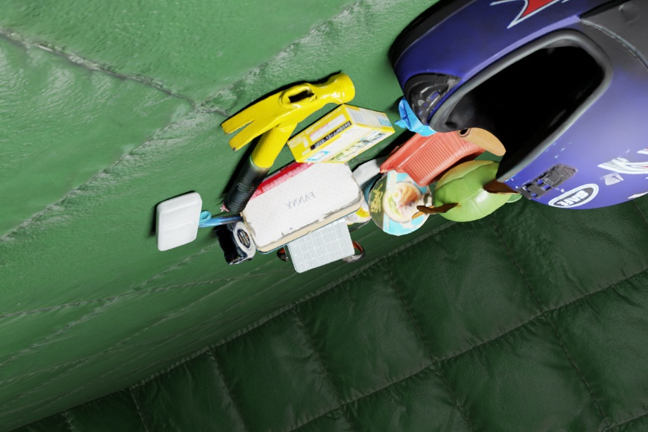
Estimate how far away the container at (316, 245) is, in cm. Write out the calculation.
Edges: (289, 256), (350, 235)
Actual size ≈ 11.8 cm
Size in pixels = √((350 - 289)² + (256 - 235)²) = 65 px
Focal length ≈ 680 px
Depth = focal length × actual size / size in pixels = 680 × 11.8 / 65 = 123.4 cm
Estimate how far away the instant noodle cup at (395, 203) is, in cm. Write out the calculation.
Edges: (396, 171), (396, 236)
Actual size ≈ 11.2 cm
Size in pixels = 236 - 171 = 65 px
Depth = focal length × actual size / size in pixels = 680 × 11.2 / 65 = 117.2 cm
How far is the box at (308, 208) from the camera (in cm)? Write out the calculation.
Edges: (245, 223), (352, 173)
Actual size ≈ 16.7 cm
Size in pixels = √((352 - 245)² + (223 - 173)²) = 118 px
Depth = focal length × actual size / size in pixels = 680 × 16.7 / 118 = 96.2 cm
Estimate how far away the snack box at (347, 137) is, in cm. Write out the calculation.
Edges: (296, 161), (379, 111)
Actual size ≈ 12.0 cm
Size in pixels = √((379 - 296)² + (161 - 111)²) = 97 px
Depth = focal length × actual size / size in pixels = 680 × 12.0 / 97 = 84.1 cm
